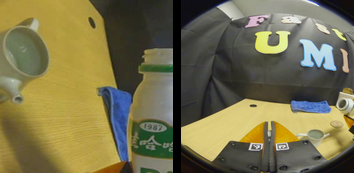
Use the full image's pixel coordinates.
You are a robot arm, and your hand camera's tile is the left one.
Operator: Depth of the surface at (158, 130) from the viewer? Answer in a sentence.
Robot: The range from the camera to the surface at (158, 130) is 3.7in.
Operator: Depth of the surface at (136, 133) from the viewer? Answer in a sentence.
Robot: The range from the camera to the surface at (136, 133) is 4.1in.
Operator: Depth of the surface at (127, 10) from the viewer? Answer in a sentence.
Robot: The range from the camera to the surface at (127, 10) is 28.4in.
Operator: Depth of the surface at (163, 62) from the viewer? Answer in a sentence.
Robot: The range from the camera to the surface at (163, 62) is 3.8in.
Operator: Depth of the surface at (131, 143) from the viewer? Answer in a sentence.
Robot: The range from the camera to the surface at (131, 143) is 4.3in.
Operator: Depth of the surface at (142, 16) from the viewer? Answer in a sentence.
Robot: The range from the camera to the surface at (142, 16) is 27.3in.
